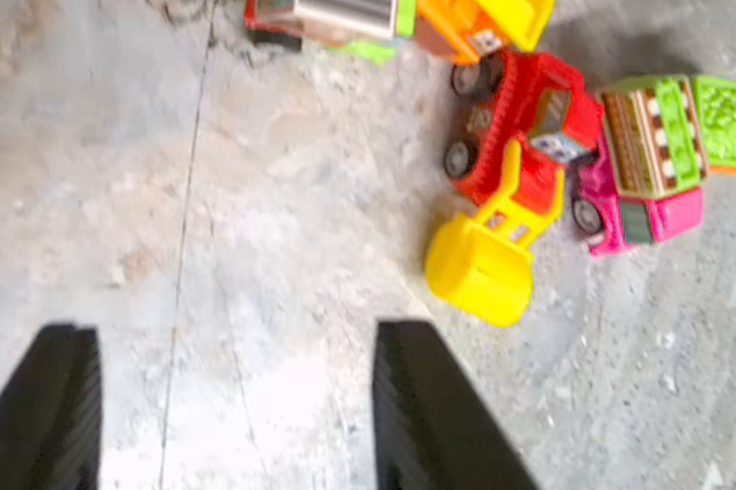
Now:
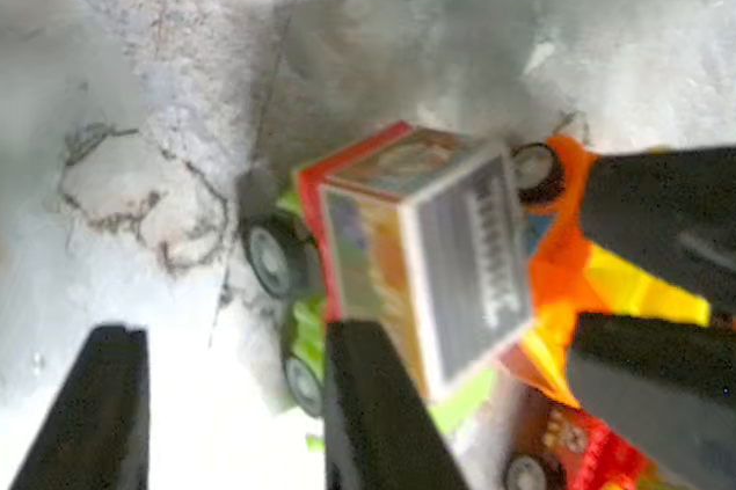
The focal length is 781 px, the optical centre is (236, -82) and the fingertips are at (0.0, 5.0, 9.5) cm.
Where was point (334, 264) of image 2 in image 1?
out of view
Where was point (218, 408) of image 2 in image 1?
[213, 109]
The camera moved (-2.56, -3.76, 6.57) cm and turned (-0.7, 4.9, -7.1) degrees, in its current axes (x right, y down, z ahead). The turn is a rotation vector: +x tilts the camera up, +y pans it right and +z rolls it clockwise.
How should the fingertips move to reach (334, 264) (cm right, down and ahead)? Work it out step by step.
In image 1: out of view, so can't triangulate
Estimated depth: about 11.9 cm
Right of the camera: about 1.5 cm
Down from the camera: about 4.9 cm
From the fingertips = (right, down, depth) - fingertips = (1.5, 4.9, 11.9) - (0.0, 5.0, 9.5) = (1.5, -0.1, 2.4) cm
Is that point where the fingertips would close? no
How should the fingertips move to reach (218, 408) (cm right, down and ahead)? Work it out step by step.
In image 1: (213, 109)
Lens distortion: small
With the camera's turn undone = (213, 109) rotated by (0.7, -4.9, 7.1) degrees = (123, 92)
Parallax in y = 92 - 408 = -316 px
Pixels from centre = 92 - (-82) = 174 px
Depth = (focal length * move down - pixels from centre * move ahead) / parallax = (781 * (-3.76) - 174 * 6.57) / (-316) = (-2936.56 - 1143.18) / (-316) = -4079.74 / (-316) = 12.9 cm
Right of the camera: about -0.3 cm
Down from the camera: about 7.6 cm
From the fingertips = (right, down, depth) - fingertips = (-0.3, 7.6, 12.9) - (0.0, 5.0, 9.5) = (-0.3, 2.6, 3.4) cm
Is that point where the fingertips would close? no
